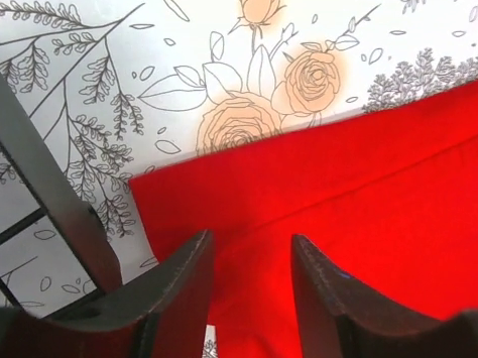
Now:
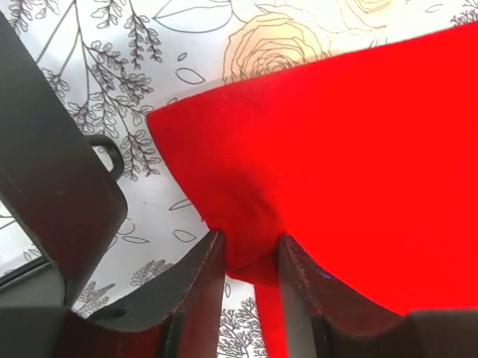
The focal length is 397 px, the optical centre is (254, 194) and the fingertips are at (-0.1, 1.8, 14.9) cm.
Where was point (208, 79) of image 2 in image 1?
[183, 149]
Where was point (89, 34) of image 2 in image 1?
[75, 109]
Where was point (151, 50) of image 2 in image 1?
[134, 124]
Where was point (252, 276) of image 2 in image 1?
[213, 320]
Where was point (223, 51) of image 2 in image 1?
[197, 127]
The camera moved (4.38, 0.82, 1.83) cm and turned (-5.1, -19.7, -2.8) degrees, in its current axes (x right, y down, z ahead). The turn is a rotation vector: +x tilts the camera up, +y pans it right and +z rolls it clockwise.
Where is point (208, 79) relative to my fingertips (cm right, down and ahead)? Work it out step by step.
In image 1: (183, 149)
Lens distortion: small
Corrected for the turn = (183, 149) rotated by (5.1, 19.7, 2.8) degrees = (324, 112)
Shift in x = 324 - 208 = 116 px
Pixels from centre = 324 - 254 = 70 px
Depth = (focal length * move right - pixels from centre * move ahead) / shift = (397 * 4.38 - 70 * 1.83) / 116 = (1738.86 - 128.1) / 116 = 1610.76 / 116 = 13.9 cm
Right of the camera = (x - centre x) * depth / focal length = (208 - 254) * 13.9 / 397 = -1.6 cm
Down from the camera = (y - centre y) * depth / focal length = (79 - 194) * 13.9 / 397 = -4.0 cm
From the fingertips = (right, down, depth) - fingertips = (-1.6, -4.0, 13.9) - (-0.1, 1.8, 14.9) = (-1.5, -5.8, -1.0) cm
Would the fingertips close on that exact spot? no
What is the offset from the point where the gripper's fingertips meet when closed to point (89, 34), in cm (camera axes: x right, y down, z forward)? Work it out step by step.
In image 1: (75, 109)
Lens distortion: small
Corrected for the turn = (75, 109) rotated by (5.1, 19.7, 2.8) degrees = (225, 75)
Shift in x = 225 - 89 = 136 px
Pixels from centre = 225 - 254 = -29 px
Depth = (focal length * move right - pixels from centre * move ahead) / shift = (397 * 4.38 - (-29) * 1.83) / 136 = (1738.86 - (-53.07)) / 136 = 1791.93 / 136 = 13.2 cm
Right of the camera = (x - centre x) * depth / focal length = (89 - 254) * 13.2 / 397 = -5.5 cm
Down from the camera = (y - centre y) * depth / focal length = (34 - 194) * 13.2 / 397 = -5.3 cm
From the fingertips = (right, down, depth) - fingertips = (-5.5, -5.3, 13.2) - (-0.1, 1.8, 14.9) = (-5.4, -7.1, -1.7) cm
Would the fingertips close on that exact spot? no
